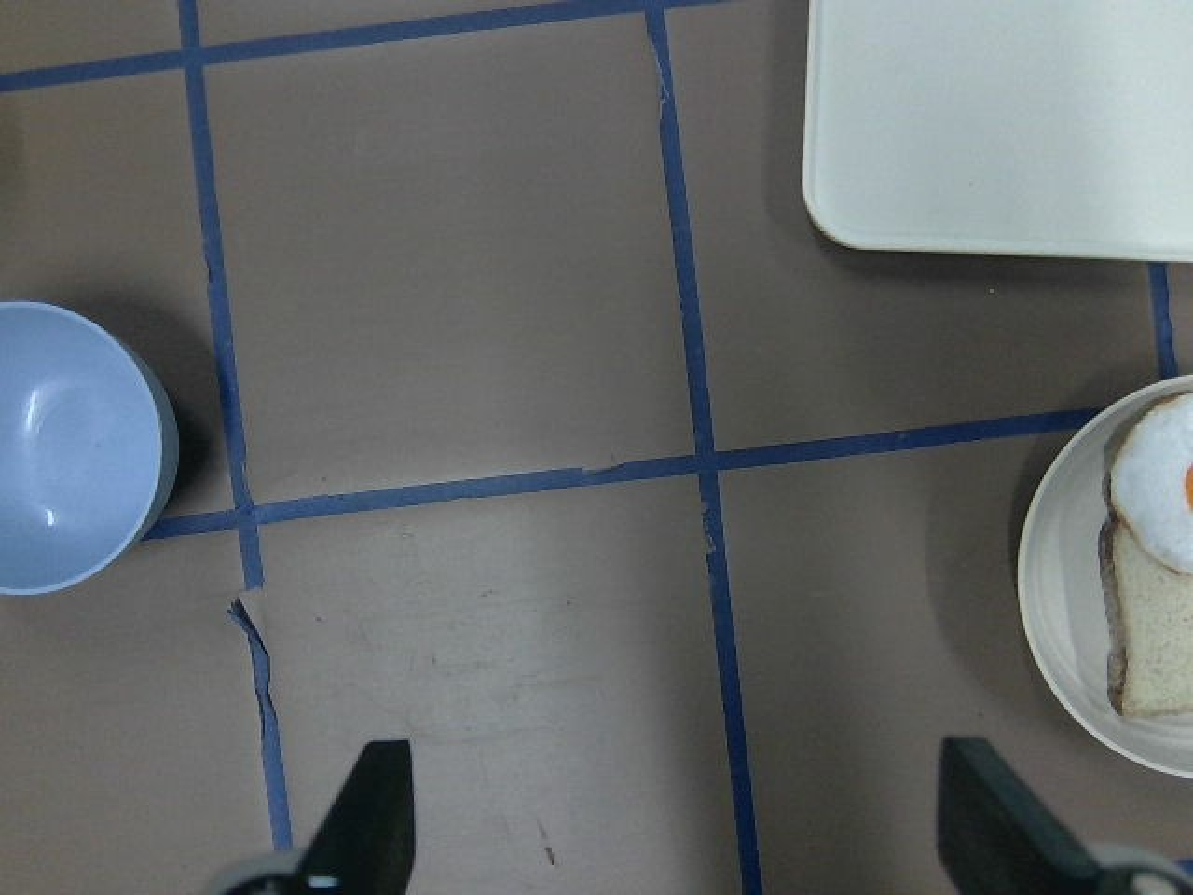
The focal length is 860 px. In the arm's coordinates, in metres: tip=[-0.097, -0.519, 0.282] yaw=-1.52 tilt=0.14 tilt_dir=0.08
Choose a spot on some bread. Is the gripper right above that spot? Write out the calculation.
Bread: at (1149, 597)
Going straight down, the gripper lands at: (633, 579)
Gap right in the picture ~ 0.252 m
Gap up in the picture ~ -0.012 m
Picture right, in the arm's axes = (cos(yaw), sin(yaw)) = (cos(-1.52), sin(-1.52)) = (0.051, -0.999)
Picture up, in the arm's axes = (-sin(yaw), cos(yaw)) = (0.999, 0.051)
Move = gap right * picture right + gap up * picture up = 0.252 * (0.051, -0.999) + (-0.012) * (0.999, 0.051) = (0.001, -0.252) m
New position = tip + move = (-0.097, -0.519) + (0.001, -0.252) = (-0.096, -0.771) m
Length of the move = sqrt(0.001**2 + (-0.252)**2) = 0.252 m
Lined up (within 0.02 m)? 0.252 >= 0.02, so no
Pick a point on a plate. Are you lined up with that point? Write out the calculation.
Plate: at (1063, 606)
Going straight down, the gripper lands at: (633, 579)
Gap right in the picture ~ 0.216 m
Gap up in the picture ~ -0.018 m
Picture right, in the arm's axes = (cos(yaw), sin(yaw)) = (cos(-1.52), sin(-1.52)) = (0.051, -0.999)
Picture up, in the arm's axes = (-sin(yaw), cos(yaw)) = (0.999, 0.051)
Move = gap right * picture right + gap up * picture up = 0.216 * (0.051, -0.999) + (-0.018) * (0.999, 0.051) = (-0.007, -0.217) m
New position = tip + move = (-0.097, -0.519) + (-0.007, -0.217) = (-0.104, -0.736) m
Length of the move = sqrt((-0.007)**2 + (-0.217)**2) = 0.217 m
Lined up (within 0.02 m)? 0.217 >= 0.02, so no
